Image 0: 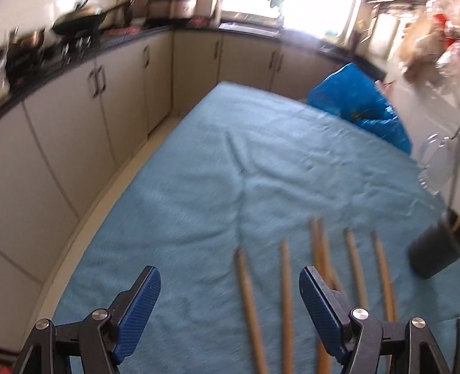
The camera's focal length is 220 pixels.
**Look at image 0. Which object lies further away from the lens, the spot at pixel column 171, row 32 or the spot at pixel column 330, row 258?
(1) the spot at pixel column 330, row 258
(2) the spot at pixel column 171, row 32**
2

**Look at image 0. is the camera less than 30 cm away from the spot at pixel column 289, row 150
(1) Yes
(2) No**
2

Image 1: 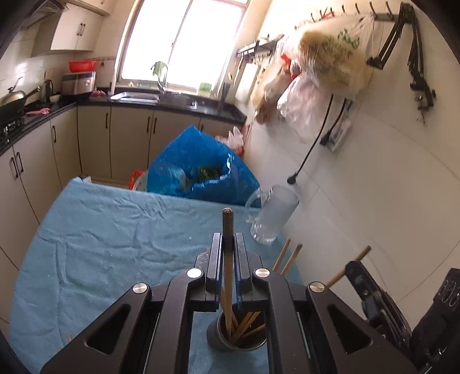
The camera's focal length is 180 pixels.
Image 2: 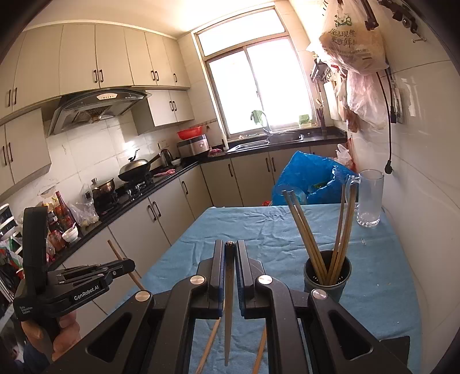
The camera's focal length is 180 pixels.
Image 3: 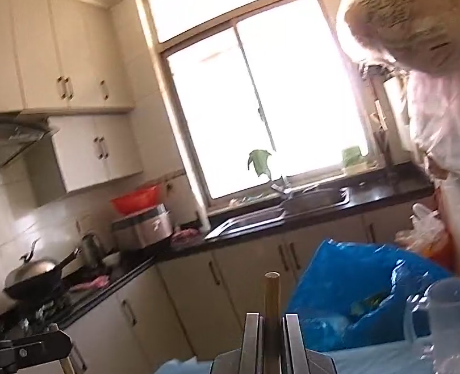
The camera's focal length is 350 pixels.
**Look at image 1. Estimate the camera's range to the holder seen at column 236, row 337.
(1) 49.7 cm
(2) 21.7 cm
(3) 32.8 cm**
2

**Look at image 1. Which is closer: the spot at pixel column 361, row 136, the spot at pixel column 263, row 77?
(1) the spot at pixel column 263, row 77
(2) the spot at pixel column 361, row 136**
2

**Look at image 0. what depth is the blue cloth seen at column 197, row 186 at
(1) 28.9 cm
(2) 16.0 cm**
1

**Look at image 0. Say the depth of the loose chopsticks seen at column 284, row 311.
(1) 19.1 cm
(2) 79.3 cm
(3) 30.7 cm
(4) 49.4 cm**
1

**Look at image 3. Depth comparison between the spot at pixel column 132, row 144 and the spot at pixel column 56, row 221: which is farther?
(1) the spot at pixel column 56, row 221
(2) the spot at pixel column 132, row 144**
2

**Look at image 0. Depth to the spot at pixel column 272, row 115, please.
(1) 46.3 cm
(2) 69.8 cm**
1

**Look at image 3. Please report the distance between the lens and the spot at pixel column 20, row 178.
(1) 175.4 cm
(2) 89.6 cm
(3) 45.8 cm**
1

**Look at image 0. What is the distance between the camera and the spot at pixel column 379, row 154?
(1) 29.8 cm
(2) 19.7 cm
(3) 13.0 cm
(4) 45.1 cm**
4

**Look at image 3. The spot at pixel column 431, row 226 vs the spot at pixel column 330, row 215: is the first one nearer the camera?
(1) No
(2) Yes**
2

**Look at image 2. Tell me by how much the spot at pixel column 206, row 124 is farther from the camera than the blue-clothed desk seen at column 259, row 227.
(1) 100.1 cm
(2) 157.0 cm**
2

